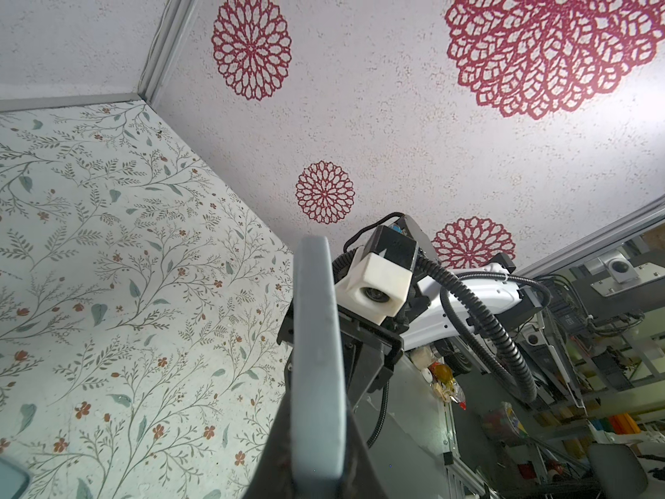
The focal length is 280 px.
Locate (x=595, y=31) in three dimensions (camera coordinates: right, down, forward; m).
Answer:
(0.471, -0.366, 0.536)

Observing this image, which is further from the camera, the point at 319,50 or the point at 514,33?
the point at 319,50

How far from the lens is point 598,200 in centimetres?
65.8

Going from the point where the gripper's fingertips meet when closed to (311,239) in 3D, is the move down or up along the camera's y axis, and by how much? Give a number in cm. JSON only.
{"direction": "up", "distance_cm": 5.3}

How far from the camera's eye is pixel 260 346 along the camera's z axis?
1.850 feet

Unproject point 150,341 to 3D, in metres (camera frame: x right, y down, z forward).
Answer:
(-0.287, 0.135, 0.422)

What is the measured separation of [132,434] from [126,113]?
646 millimetres

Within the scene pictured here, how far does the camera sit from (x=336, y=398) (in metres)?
0.065

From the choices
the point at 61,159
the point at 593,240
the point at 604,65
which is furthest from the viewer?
the point at 593,240

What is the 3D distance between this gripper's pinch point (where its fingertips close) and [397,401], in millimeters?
806

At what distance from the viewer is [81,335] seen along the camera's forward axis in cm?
36.3

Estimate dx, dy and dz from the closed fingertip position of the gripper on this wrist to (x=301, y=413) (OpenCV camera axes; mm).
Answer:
(0, -16, -31)

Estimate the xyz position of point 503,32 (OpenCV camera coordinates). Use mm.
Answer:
(326, -389, 558)

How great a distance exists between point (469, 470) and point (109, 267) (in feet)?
3.360

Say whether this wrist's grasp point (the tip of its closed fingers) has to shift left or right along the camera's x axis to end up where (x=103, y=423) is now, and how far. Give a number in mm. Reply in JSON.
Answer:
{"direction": "left", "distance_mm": 282}

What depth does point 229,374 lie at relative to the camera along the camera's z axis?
1.597 feet

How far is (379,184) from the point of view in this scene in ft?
2.440

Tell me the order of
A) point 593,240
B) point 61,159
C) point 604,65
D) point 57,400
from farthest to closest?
point 593,240 → point 604,65 → point 61,159 → point 57,400

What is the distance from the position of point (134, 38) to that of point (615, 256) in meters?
1.186

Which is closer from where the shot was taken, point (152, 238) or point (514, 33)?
point (152, 238)

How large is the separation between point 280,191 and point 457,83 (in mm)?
494

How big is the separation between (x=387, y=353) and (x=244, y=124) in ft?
2.322

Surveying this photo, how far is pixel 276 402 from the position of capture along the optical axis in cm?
52.5

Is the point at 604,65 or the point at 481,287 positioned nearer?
the point at 481,287

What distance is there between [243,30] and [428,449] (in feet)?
3.633

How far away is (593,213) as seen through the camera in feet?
2.207

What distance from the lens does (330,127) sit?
70.4 centimetres
